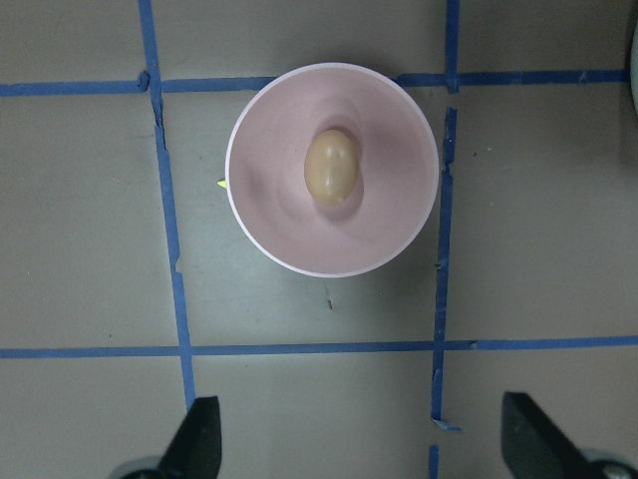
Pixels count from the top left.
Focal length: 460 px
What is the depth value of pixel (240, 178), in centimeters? It's roughly 33.8 centimeters from the lens.
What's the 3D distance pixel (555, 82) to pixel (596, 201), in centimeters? Approximately 10.9 centimeters.
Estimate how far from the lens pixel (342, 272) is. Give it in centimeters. Estimated at 34.1 centimeters.
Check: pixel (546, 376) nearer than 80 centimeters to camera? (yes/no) Yes
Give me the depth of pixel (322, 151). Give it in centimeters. Pixel (322, 151) sits about 35.2 centimeters away.
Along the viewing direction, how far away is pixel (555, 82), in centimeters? About 36.9 centimeters from the camera.
